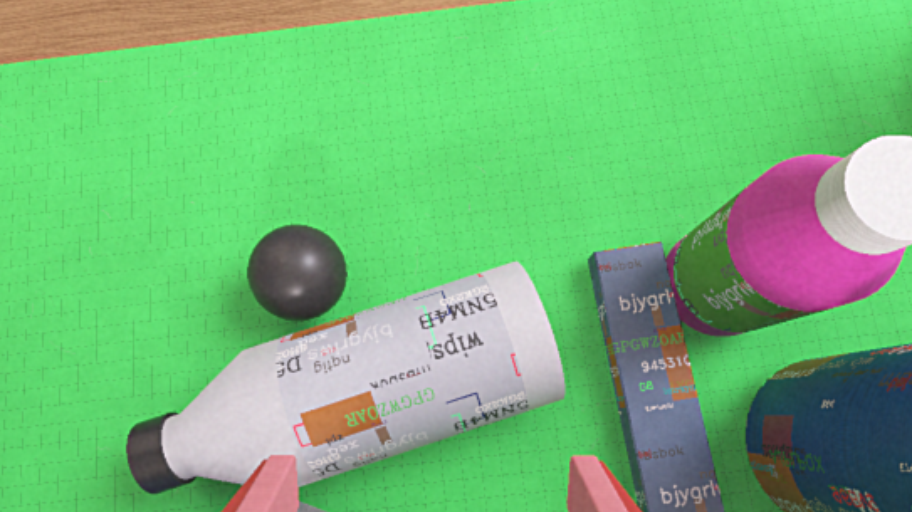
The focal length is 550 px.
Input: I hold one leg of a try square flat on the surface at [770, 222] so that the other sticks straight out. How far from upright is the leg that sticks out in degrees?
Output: Around 59°.
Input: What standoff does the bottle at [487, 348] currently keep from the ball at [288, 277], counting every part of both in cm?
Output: Around 0.7cm.
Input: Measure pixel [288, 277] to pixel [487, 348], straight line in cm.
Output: Around 8.7cm.
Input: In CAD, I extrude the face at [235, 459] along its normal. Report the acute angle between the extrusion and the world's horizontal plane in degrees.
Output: Around 51°.
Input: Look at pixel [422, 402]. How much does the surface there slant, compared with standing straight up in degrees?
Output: Around 61°.
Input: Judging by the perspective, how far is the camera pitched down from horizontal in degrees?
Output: Around 74°.
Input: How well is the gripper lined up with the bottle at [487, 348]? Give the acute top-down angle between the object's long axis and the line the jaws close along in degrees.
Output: Around 18°.
